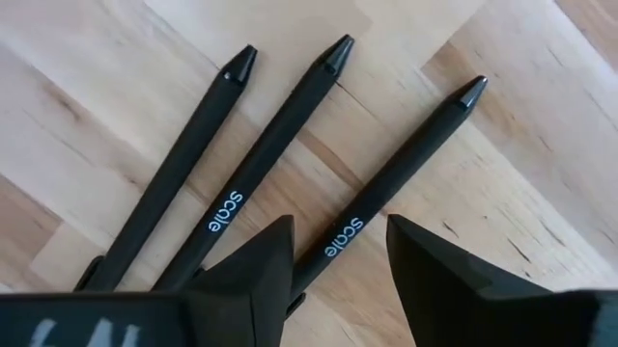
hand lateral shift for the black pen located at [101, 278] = 10 cm left.
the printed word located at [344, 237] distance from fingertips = 1 cm.
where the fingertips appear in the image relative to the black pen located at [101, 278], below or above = Above.
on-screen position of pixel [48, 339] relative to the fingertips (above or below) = Below.
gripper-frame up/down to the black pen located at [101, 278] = 3 cm down.
